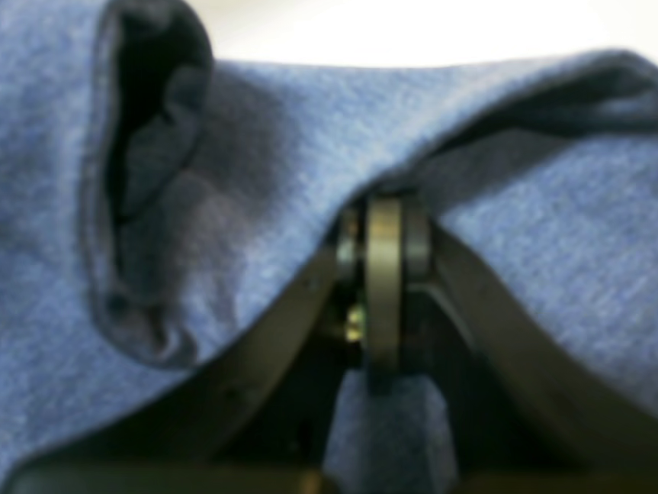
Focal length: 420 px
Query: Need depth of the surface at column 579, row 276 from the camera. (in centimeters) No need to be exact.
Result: approximately 10 centimeters
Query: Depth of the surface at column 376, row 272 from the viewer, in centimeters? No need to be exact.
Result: approximately 9 centimeters
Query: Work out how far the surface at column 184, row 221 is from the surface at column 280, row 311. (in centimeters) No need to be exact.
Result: approximately 5 centimeters
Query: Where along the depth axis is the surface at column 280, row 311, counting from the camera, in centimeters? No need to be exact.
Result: approximately 8 centimeters
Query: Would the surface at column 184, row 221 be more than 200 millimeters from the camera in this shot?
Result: nope
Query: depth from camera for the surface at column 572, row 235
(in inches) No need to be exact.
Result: approximately 4 inches
